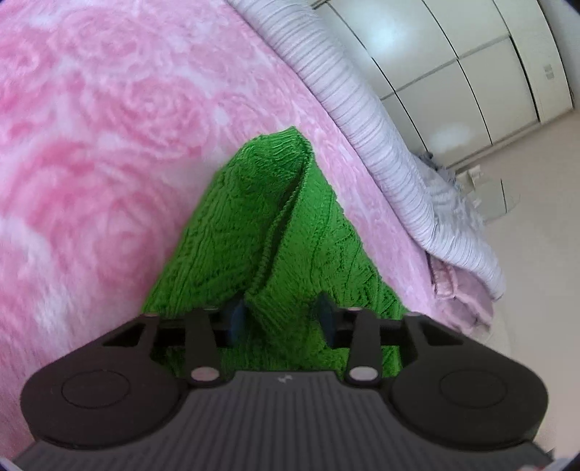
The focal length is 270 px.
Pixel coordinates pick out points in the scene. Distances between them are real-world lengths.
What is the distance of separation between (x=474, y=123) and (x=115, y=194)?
7.783 ft

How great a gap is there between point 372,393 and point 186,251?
0.378 feet

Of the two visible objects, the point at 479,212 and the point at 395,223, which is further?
the point at 479,212

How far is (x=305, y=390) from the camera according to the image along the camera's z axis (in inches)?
2.23

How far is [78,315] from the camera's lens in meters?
0.085

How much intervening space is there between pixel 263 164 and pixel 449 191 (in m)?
1.127

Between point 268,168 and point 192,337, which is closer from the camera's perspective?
point 192,337

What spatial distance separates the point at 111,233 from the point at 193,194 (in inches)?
2.69

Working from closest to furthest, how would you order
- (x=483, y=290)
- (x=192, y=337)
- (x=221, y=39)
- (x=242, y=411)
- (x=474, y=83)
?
(x=242, y=411) → (x=192, y=337) → (x=221, y=39) → (x=483, y=290) → (x=474, y=83)

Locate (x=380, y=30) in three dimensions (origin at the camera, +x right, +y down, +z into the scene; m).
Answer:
(0.660, -1.415, 1.382)

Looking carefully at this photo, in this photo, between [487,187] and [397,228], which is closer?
[397,228]

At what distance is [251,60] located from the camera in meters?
0.359

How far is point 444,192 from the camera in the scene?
0.996 metres

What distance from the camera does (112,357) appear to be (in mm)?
60

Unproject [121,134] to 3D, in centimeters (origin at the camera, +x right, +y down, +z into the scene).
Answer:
(-9.9, -6.3, 13.7)

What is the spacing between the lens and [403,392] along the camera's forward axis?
0.052m

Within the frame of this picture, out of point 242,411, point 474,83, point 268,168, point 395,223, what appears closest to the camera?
point 242,411

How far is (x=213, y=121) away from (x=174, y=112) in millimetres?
45

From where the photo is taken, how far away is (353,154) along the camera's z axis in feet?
1.956

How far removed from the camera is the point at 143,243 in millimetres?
127

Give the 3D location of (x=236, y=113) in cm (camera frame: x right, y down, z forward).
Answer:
(-4.9, -13.0, 26.3)

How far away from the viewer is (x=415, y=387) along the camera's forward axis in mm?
52

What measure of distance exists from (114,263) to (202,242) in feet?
0.171
